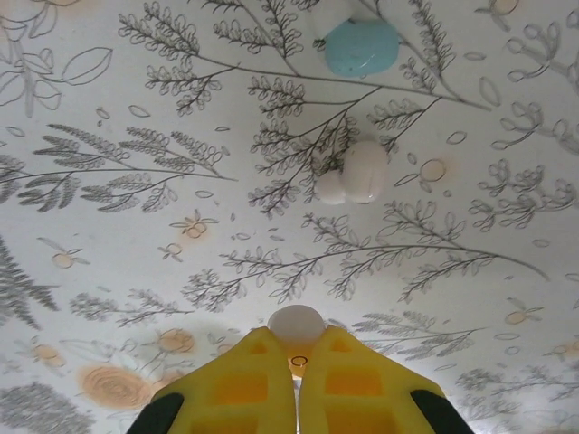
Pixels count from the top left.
- How much farther away does the spot at pixel (374, 312) sit than the small white plastic earbud seen at (298, 324)?
- Around 72 mm, I think.
- What depth would a depth sensor at the camera report for the pale blue plastic earbud seen at (362, 47)?
- I'd say 99 mm.
- Tell me the distance from the viewpoint to the spot at pixel (405, 158).
- It's roughly 128 mm from the lens.
- how far away is the pale blue plastic earbud seen at (362, 47) from the small white plastic earbud seen at (298, 324)
- Close to 78 mm.
- What's the z-distance of the spot at pixel (242, 73) from the camera?
- Around 116 mm.
- Could you estimate how far the spot at pixel (541, 352) is from the camera?
- About 174 mm.
